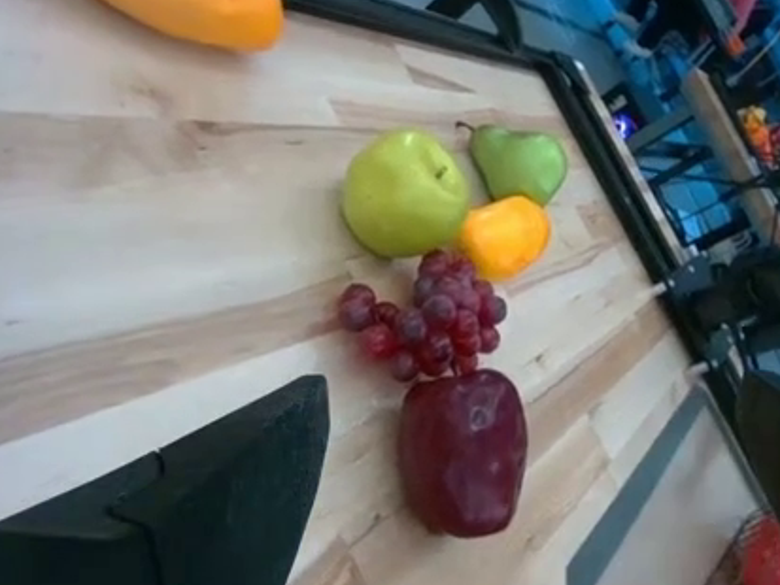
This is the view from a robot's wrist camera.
Prompt: In this photo, which way should my eyes move to go from the green pear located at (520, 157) to the red fruit located at (378, 342), left or right?
Response: Left.

Prompt: Sweeping a ruler's edge bottom-to-top across the picture, which object does it meet first, the green apple located at (406, 185) or the red fruit located at (378, 342)?
Response: The red fruit.

Prompt: Would shifting the green pear a little to the left in the picture bring it closer to the red fruit located at (378, 342) there?
Response: Yes.

Prompt: Which wording, farther from or closer to, turns 'the dark maroon apple located at (461, 440) is ___ the lens than the green pear' into an incorrect statement?
Response: Farther from.

